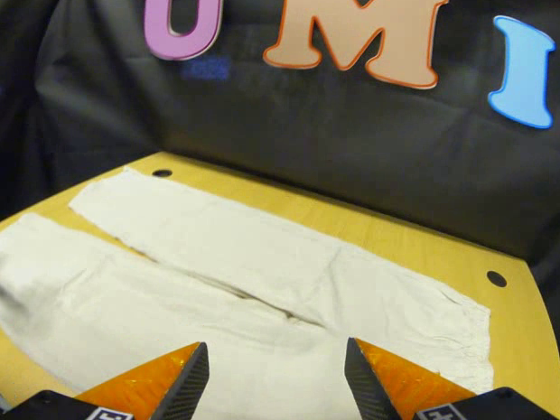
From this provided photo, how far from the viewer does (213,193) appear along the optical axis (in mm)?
612

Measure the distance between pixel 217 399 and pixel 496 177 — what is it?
0.629 m

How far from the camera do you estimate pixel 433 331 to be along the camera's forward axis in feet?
1.063

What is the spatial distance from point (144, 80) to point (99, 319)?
597mm

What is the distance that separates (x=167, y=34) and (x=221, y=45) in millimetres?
149

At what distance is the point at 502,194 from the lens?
475 mm

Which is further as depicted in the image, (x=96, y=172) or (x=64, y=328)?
(x=96, y=172)

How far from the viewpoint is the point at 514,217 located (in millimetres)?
486

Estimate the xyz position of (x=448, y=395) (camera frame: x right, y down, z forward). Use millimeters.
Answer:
(66, 80, 75)

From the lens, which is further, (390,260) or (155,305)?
(390,260)

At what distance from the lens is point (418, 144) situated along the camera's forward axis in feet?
1.621

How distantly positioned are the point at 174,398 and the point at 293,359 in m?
0.229

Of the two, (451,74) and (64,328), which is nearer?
(64,328)

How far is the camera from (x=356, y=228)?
0.554 m

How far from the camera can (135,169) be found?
0.682 meters

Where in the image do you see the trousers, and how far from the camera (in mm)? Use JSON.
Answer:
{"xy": [238, 317], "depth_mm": 328}

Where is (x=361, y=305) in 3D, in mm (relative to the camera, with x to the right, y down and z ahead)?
(113, 147, 365)

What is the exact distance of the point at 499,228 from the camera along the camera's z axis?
0.510m
